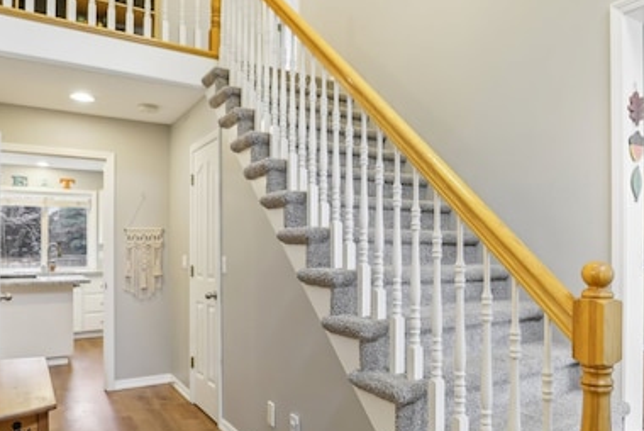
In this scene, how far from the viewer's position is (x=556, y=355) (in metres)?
2.17

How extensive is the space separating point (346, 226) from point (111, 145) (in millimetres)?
3590

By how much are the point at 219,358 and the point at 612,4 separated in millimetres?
3354

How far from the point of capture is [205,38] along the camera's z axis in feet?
17.0

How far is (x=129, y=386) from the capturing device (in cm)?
506

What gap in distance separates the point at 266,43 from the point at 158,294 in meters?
2.95

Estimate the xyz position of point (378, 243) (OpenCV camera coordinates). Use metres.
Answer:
(0.23, 0.11, 2.02)

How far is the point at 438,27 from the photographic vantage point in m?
3.39

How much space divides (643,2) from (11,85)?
415 centimetres

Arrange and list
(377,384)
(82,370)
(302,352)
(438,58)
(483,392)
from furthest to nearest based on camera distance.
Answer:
(82,370)
(438,58)
(302,352)
(377,384)
(483,392)

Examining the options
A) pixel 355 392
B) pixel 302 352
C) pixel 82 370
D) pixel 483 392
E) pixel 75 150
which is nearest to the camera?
pixel 483 392

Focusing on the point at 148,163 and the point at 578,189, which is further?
the point at 148,163

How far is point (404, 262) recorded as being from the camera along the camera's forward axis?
2529 millimetres

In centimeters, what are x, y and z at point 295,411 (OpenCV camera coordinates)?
(-13, 105, 278)

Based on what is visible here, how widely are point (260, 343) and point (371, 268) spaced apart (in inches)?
54.0

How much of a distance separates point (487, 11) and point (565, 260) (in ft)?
5.02

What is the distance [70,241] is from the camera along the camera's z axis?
864cm

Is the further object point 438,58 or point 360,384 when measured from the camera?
point 438,58

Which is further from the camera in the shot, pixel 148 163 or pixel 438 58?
pixel 148 163

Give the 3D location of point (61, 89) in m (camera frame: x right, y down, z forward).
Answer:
(-1.87, -0.92, 4.27)

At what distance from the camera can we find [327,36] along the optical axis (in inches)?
190

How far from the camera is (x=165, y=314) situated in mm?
5256

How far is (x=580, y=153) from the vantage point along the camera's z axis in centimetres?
229
